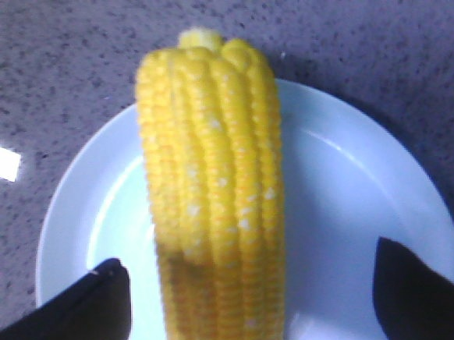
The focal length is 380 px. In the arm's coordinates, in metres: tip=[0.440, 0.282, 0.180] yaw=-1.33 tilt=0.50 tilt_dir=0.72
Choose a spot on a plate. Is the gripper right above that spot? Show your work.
Plate: pixel (357, 189)
Spot straight below the gripper: (267, 275)
Gap right in the picture ≈ 0.032 m
Gap up in the picture ≈ 0.029 m
Picture right, in the arm's axes = (cos(yaw), sin(yaw)) = (cos(-1.33), sin(-1.33)) = (0.238, -0.971)
Picture up, in the arm's axes = (-sin(yaw), cos(yaw)) = (0.971, 0.238)
Move = gap right * picture right + gap up * picture up = 0.032 * (0.238, -0.971) + 0.029 * (0.971, 0.238) = (0.036, -0.024) m
Target = tip + move = (0.440, 0.282) + (0.036, -0.024) = (0.476, 0.258) m
Length of the move = sqrt(0.036^2 + (-0.024)^2) = 0.043 m
Lined up (within 0.02 m)? 0.043 >= 0.02, so no
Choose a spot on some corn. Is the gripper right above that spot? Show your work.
Corn: pixel (207, 91)
Spot straight below the gripper: (267, 275)
Gap right in the picture ≈ -0.012 m
Gap up in the picture ≈ 0.059 m
Picture right, in the arm's axes = (cos(yaw), sin(yaw)) = (cos(-1.33), sin(-1.33)) = (0.238, -0.971)
Picture up, in the arm's axes = (-sin(yaw), cos(yaw)) = (0.971, 0.238)
Move = gap right * picture right + gap up * picture up = -0.012 * (0.238, -0.971) + 0.059 * (0.971, 0.238) = (0.054, 0.026) m
Target = tip + move = (0.440, 0.282) + (0.054, 0.026) = (0.494, 0.308) m
Length of the move = sqrt(0.054^2 + 0.026^2) = 0.060 m
Lined up (within 0.02 m)? 0.060 >= 0.02, so no
